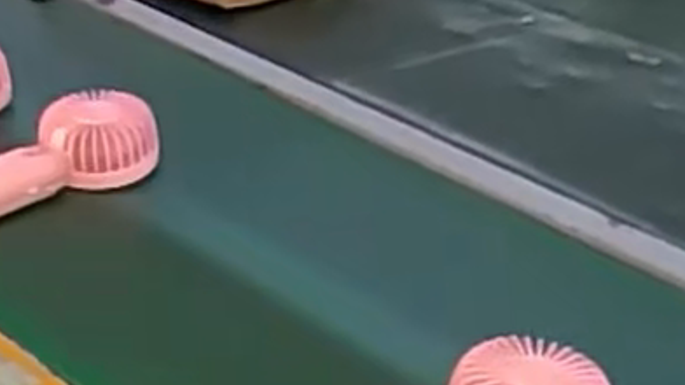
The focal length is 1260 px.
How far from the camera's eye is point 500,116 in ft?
3.901

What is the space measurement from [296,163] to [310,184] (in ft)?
0.128

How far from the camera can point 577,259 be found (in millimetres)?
902

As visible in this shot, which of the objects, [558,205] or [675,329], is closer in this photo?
[675,329]

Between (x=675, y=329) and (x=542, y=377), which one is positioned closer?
(x=542, y=377)

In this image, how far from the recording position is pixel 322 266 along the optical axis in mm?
871

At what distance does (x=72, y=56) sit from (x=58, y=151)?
0.353 meters

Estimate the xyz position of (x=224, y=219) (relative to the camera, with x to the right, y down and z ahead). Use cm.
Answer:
(-8.5, 1.9, 90.8)

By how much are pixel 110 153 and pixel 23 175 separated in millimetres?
68

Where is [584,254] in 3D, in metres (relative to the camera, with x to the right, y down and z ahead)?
(0.169, 0.045, 0.909)

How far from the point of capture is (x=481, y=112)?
1.192 metres

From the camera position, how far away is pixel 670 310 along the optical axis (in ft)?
2.804

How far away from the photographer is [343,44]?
4.302ft

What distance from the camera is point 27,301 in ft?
2.819

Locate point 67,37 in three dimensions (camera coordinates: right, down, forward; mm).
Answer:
(-272, -153, 1240)

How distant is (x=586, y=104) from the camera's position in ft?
3.861

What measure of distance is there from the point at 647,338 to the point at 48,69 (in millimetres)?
673

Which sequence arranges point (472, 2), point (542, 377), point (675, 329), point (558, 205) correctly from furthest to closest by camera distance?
point (472, 2) → point (558, 205) → point (675, 329) → point (542, 377)

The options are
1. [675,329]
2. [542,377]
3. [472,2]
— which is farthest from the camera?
[472,2]

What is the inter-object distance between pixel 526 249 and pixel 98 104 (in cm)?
32.5

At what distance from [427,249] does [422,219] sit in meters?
0.051

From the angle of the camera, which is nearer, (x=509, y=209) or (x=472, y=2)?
(x=509, y=209)

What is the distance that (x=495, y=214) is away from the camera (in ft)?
3.136
